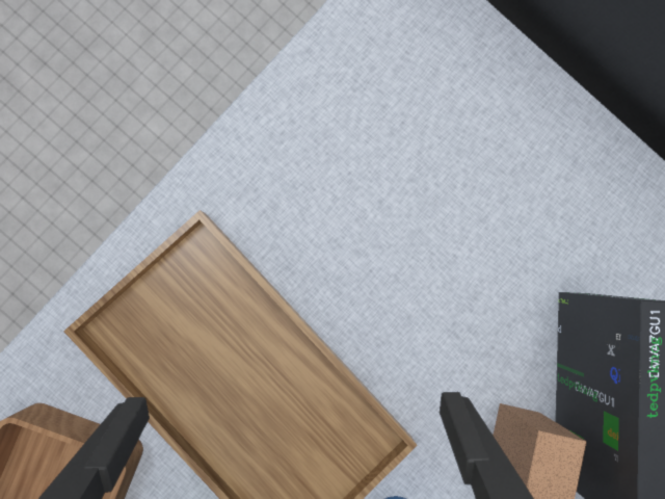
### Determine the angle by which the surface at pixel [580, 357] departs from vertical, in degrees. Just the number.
0

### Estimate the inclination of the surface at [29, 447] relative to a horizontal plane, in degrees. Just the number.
0

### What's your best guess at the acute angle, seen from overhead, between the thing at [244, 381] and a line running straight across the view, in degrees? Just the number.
47

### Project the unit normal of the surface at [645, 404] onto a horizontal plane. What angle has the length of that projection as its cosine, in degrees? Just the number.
89

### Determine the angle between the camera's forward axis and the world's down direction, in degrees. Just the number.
4

